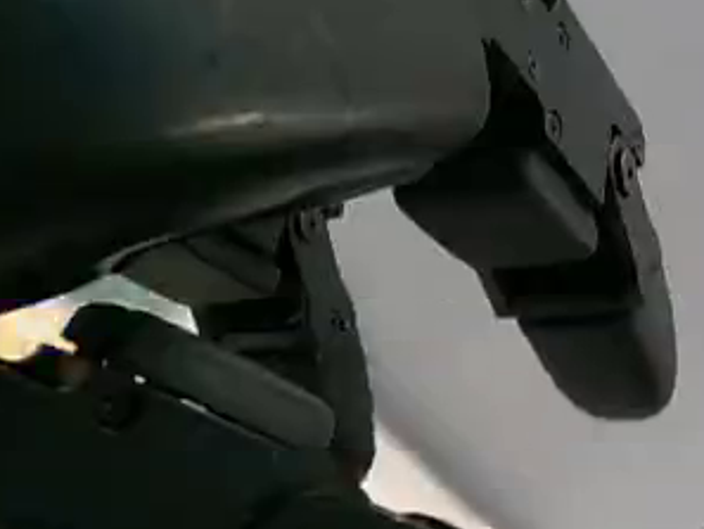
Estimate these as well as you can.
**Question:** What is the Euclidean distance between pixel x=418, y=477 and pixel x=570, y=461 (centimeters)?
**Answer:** 9.6

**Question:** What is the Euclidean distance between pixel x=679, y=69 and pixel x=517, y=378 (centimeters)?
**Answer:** 20.1

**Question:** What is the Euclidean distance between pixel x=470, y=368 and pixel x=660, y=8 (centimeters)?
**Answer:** 23.3

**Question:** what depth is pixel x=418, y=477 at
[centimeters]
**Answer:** 54.5

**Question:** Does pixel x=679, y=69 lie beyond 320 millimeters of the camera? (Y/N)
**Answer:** Y

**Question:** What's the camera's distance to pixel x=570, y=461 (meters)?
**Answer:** 0.557

